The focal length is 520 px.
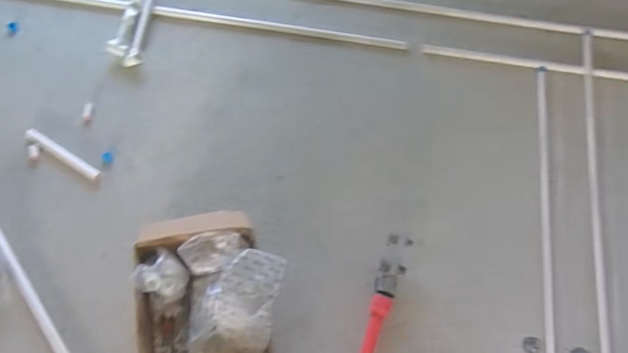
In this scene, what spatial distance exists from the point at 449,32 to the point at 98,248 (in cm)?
133.8

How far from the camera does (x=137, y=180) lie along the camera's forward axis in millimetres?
1536

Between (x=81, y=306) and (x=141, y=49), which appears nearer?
(x=81, y=306)

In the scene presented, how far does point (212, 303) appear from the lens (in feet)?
4.036

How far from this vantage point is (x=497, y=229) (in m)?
1.583

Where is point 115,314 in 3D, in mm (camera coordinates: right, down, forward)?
(-541, 376, 1383)

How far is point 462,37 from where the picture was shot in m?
1.833

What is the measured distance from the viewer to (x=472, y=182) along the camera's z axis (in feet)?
5.319

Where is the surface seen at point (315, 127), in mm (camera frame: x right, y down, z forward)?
(2, -155, 1653)

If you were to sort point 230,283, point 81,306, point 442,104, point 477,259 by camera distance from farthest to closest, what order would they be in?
point 442,104, point 477,259, point 81,306, point 230,283

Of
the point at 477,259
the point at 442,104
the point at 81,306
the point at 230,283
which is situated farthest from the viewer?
the point at 442,104

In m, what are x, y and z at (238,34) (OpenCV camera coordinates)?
(-0.263, -0.495, 1.800)

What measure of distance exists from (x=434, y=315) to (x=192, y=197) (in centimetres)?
77.3

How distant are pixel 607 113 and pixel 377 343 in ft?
3.325

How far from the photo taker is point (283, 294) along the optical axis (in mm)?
1504

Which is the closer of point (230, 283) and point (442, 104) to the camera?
point (230, 283)

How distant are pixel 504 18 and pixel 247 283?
1322mm

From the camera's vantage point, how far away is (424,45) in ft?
5.976

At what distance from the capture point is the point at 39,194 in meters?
1.493

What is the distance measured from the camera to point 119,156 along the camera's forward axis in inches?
61.31

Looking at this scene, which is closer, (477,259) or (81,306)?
(81,306)

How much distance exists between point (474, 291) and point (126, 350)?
3.195ft

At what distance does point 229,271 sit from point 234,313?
0.318 feet
